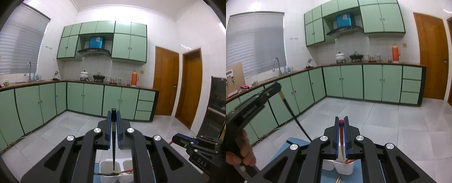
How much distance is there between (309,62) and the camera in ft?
7.688

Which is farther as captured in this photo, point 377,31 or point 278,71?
point 278,71

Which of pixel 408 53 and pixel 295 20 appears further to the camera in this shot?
pixel 295 20

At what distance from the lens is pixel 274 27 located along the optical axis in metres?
1.392

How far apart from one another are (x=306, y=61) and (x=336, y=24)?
1.256 meters

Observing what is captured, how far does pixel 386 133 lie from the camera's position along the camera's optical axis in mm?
1025

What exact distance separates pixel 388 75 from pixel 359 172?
1579 millimetres

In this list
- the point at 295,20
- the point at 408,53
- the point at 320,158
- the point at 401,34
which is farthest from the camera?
the point at 295,20

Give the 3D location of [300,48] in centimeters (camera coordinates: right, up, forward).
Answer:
(-96.2, 108.2, 215.8)

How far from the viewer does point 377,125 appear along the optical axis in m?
1.195

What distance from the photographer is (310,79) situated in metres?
1.880

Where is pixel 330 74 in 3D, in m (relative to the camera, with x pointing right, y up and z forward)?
(-0.188, 0.377, 2.113)

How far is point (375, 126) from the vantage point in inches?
47.00

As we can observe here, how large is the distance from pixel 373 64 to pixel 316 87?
4.109ft

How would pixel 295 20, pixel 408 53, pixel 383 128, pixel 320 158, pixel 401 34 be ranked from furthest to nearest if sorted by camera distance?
1. pixel 295 20
2. pixel 408 53
3. pixel 401 34
4. pixel 383 128
5. pixel 320 158

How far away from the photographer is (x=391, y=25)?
122.3 cm

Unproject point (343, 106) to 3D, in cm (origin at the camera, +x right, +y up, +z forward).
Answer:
(8.7, -29.4, 184.2)

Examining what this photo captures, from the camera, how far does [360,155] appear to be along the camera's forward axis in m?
0.061

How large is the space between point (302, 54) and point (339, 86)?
1.278 meters

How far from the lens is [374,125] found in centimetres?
120.3

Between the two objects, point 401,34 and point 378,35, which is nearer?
point 401,34

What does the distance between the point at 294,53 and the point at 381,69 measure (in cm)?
192.9

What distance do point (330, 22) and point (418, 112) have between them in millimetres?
2782
